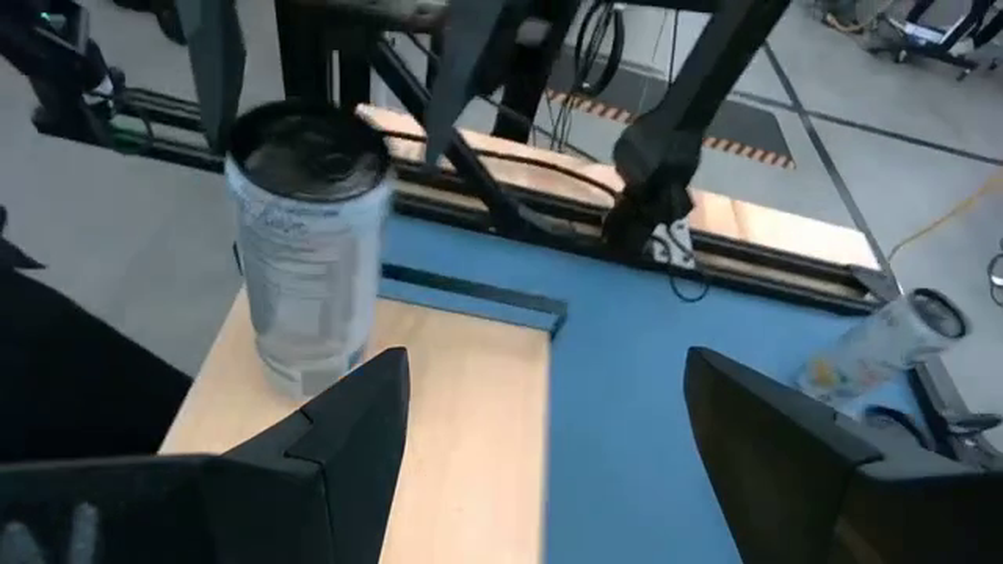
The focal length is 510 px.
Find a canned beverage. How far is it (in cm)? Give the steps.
Position in the image: (307, 157)
Edge pixels: (241, 258), (380, 235)
Apparent size = sqrt((380 - 241)**2 + (258 - 235)**2) = 141 px
Real size ~ 4.9 cm
Depth = focal length * real size / apparent size = 510 * 4.9 / 141 = 17.7 cm
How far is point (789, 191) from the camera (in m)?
2.434
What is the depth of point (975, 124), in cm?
342.6
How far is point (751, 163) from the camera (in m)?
2.499
